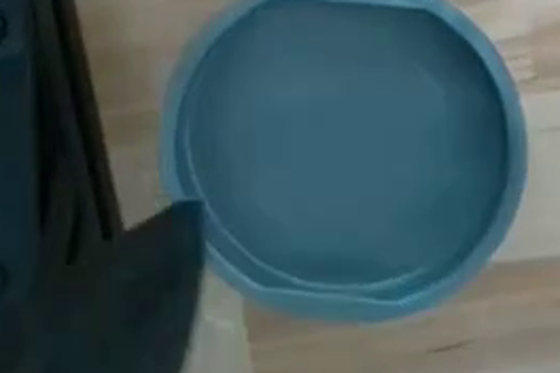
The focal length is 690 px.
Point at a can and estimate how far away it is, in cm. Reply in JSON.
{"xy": [346, 136], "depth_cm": 12.6}
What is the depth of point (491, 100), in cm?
12.3
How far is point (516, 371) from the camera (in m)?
0.194
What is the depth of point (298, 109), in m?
0.125
